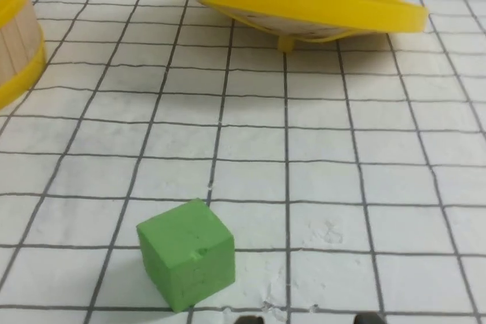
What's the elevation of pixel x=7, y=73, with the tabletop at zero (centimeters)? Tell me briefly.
Measured up from the tabletop, pixel x=7, y=73 is at 2.0 cm.
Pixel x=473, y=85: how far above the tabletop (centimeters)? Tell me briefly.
Measured up from the tabletop, pixel x=473, y=85 is at 0.0 cm.
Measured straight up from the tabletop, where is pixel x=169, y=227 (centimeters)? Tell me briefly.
Measured up from the tabletop, pixel x=169, y=227 is at 3.7 cm.
